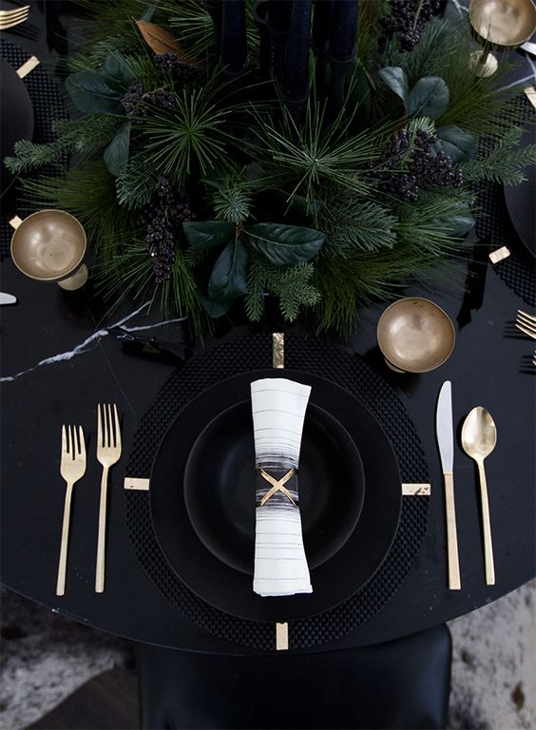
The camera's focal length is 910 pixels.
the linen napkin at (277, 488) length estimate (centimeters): 23
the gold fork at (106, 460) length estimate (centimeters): 22
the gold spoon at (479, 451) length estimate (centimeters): 21
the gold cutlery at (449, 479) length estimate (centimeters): 24
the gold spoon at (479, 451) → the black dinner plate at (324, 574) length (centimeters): 23
